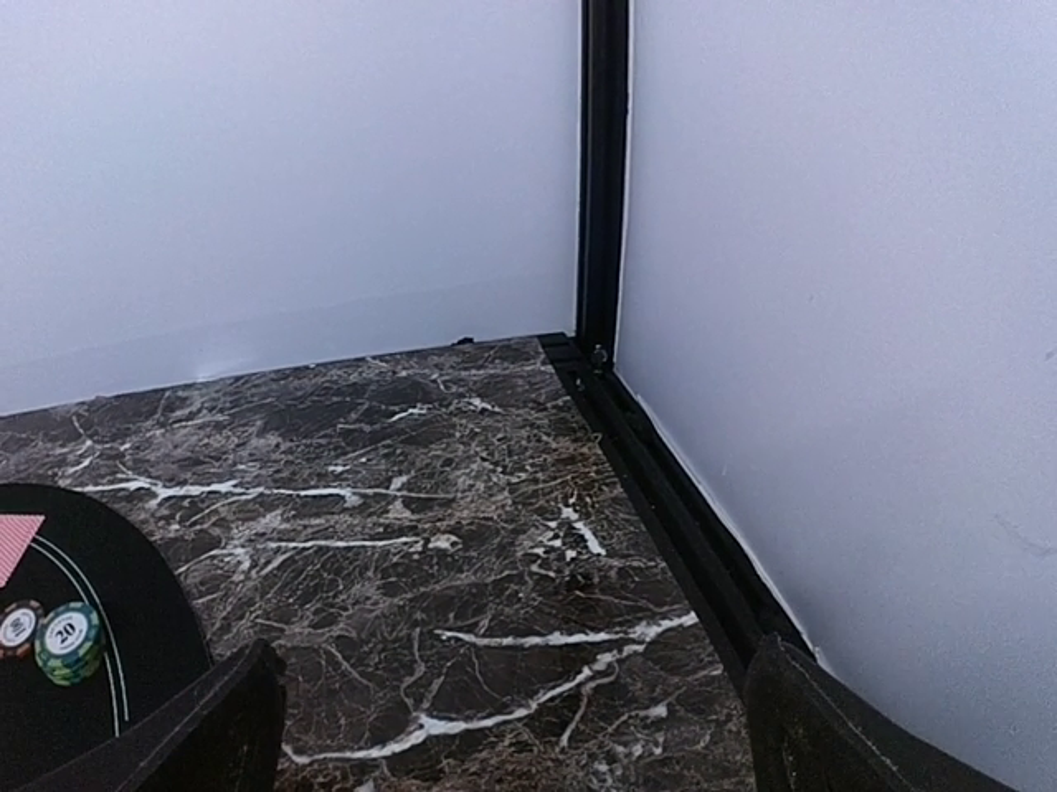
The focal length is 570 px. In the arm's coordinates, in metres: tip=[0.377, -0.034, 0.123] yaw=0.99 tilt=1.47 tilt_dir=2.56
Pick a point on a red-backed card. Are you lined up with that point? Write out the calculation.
Red-backed card: pixel (27, 523)
Going straight down, the gripper lands: below the picture
Gap right in the picture: about -0.323 m
Gap up in the picture: about 0.133 m
Picture right, in the arm's axes = (cos(yaw), sin(yaw)) = (cos(0.99), sin(0.99)) = (0.549, 0.836)
Picture up, in the arm's axes = (-sin(yaw), cos(yaw)) = (-0.836, 0.549)
Move = gap right * picture right + gap up * picture up = -0.323 * (0.549, 0.836) + 0.133 * (-0.836, 0.549) = (-0.289, -0.197) m
New position = tip + move = (0.377, -0.034) + (-0.289, -0.197) = (0.088, -0.231) m
Length of the move = sqrt((-0.289)^2 + (-0.197)^2) = 0.350 m
Lined up (within 0.02 m)? 0.350 >= 0.02, so no
